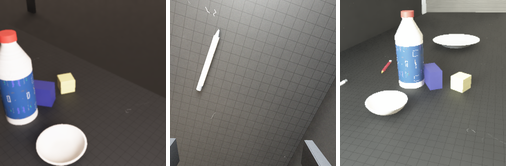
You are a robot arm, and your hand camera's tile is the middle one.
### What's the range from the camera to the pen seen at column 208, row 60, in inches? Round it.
Approximately 8 inches

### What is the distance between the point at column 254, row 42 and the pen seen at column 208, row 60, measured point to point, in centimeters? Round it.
Approximately 8 centimeters

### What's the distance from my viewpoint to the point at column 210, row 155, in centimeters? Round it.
Approximately 28 centimeters

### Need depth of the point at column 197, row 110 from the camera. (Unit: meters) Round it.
Approximately 0.25 meters

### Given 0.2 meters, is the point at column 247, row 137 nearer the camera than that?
No

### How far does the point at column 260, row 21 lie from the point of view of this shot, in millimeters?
Approximately 206 millimeters

